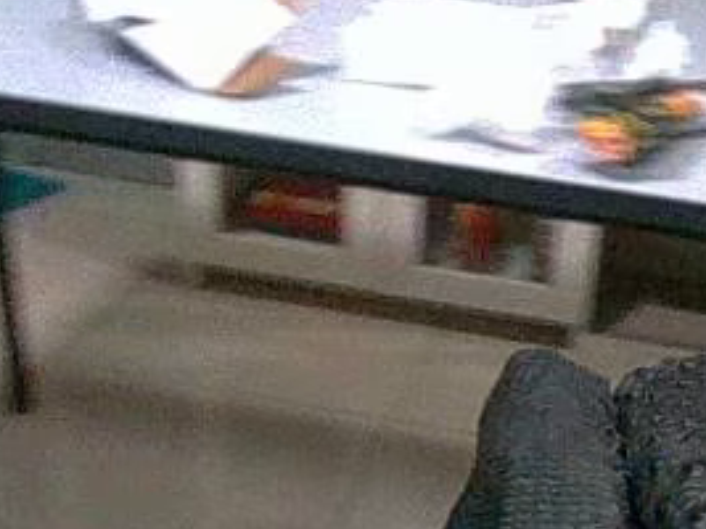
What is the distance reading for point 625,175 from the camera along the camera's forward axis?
1.829 feet

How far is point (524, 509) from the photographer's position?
2.66 inches

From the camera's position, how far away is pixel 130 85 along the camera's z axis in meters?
0.66

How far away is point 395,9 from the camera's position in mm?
791

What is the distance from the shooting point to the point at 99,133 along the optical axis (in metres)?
0.64

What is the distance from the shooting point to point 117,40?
2.454 ft

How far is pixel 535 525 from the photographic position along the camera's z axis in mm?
66

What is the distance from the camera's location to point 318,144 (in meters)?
0.59

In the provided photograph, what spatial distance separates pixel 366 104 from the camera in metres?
0.66
